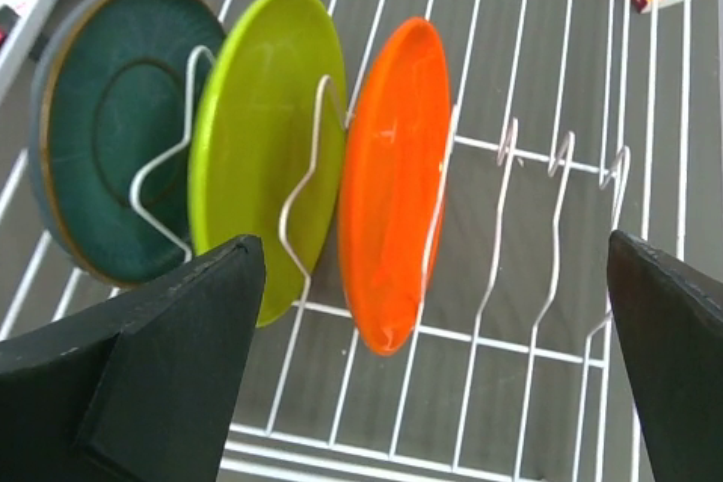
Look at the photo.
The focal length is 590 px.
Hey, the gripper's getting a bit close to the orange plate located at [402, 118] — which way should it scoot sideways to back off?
Right.
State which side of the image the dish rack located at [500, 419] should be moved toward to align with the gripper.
Left.
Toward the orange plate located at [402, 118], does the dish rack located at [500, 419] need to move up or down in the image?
Up.
